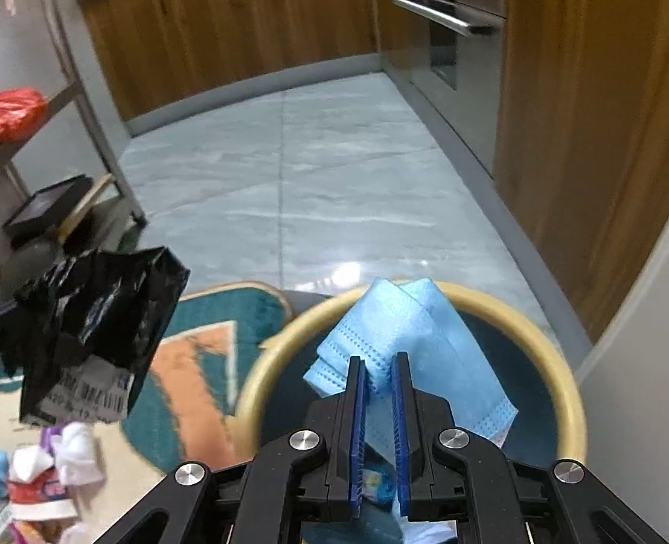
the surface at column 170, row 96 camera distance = 140.9 centimeters
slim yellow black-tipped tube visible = false
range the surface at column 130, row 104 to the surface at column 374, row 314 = 176.4 centimeters
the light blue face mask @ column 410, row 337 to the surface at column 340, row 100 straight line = 133.5 centimeters
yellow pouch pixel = not in the image
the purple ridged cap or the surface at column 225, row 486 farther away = not in frame
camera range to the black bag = 15.2 centimeters
